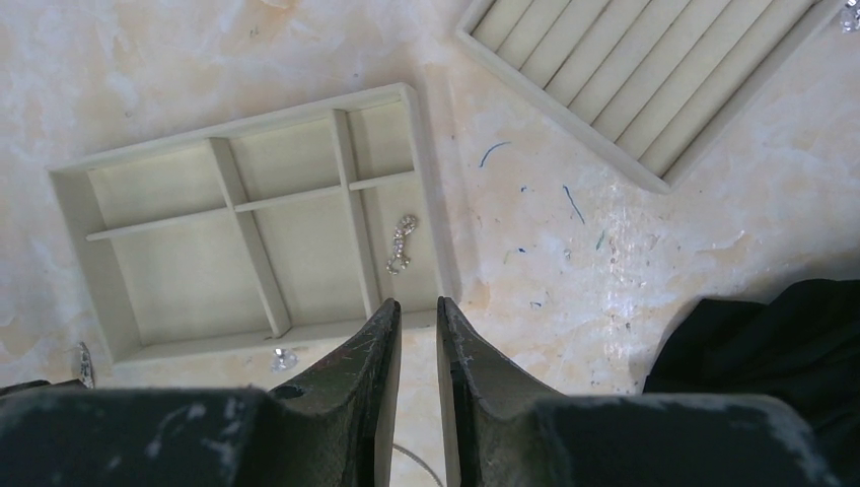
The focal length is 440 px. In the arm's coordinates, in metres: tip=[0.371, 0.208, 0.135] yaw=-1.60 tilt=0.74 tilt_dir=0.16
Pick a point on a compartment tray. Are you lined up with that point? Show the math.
Compartment tray: at (71, 203)
Spot straight below the gripper: (454, 253)
Gap right in the image ≈ -0.238 m
Gap up in the image ≈ 0.027 m
Image right, in the arm's axes = (cos(yaw), sin(yaw)) = (cos(-1.60), sin(-1.60)) = (-0.029, -1.000)
Image up, in the arm's axes = (-sin(yaw), cos(yaw)) = (1.000, -0.029)
Move = gap right × image right + gap up × image up = -0.238 × (-0.029, -1.000) + 0.027 × (1.000, -0.029) = (0.034, 0.237) m
Target = tip + move = (0.371, 0.208) + (0.034, 0.237) = (0.405, 0.445) m
Distance to move = √(0.034² + 0.237²) = 0.239 m
Lined up (within 0.02 m)? 0.239 ≥ 0.02, so no
